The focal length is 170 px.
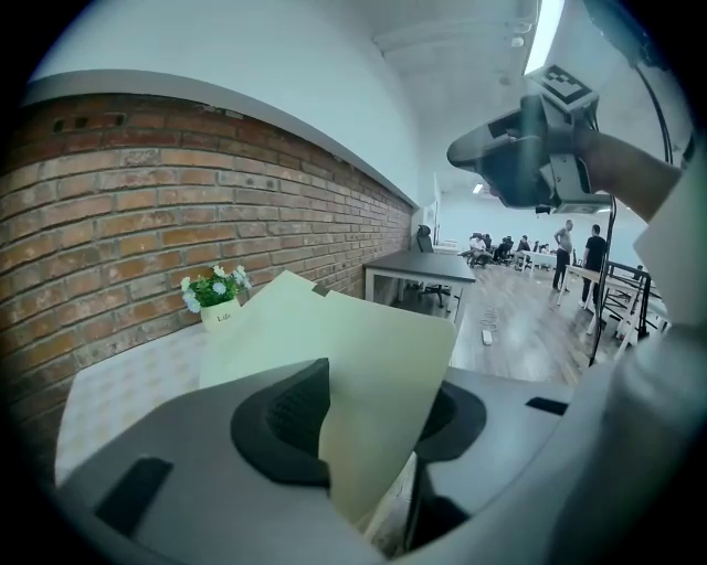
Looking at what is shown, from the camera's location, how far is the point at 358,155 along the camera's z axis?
779mm

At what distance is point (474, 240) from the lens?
4336 mm

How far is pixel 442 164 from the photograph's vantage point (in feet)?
7.036

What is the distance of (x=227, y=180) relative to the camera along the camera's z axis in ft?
1.351

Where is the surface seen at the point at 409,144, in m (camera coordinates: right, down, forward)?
(0.629, -1.601, 1.586)

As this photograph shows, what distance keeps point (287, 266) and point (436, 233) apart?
3.852 m

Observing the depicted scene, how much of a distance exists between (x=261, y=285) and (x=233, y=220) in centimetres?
25.9

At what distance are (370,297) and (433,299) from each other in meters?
1.510

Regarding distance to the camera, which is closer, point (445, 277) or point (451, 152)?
point (451, 152)

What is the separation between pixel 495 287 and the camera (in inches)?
109.73

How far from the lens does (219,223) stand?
1.399 feet

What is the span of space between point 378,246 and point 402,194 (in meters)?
0.684

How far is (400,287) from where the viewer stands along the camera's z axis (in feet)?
7.538

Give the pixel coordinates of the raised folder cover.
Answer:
(376, 371)

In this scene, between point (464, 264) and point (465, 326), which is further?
point (465, 326)

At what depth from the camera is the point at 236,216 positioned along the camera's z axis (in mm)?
473

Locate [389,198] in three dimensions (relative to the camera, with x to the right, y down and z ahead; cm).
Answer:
(35.0, -85.3, 160.9)

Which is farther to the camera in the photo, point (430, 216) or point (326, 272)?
point (430, 216)
